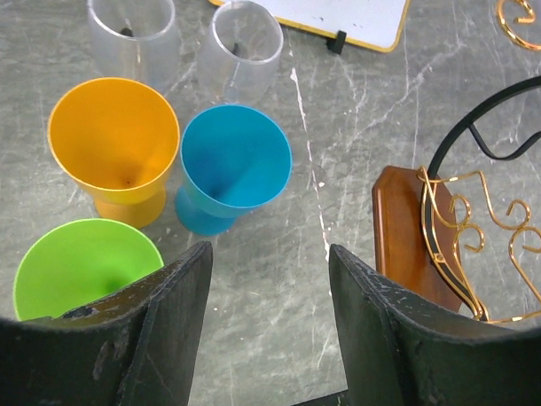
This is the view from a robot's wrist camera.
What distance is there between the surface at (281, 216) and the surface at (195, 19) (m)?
Approx. 0.289 m
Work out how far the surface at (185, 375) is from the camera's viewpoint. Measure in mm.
Approx. 116 mm
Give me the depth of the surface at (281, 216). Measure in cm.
Approx. 43.5 cm
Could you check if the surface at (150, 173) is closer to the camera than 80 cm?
Yes
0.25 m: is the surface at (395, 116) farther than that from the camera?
Yes
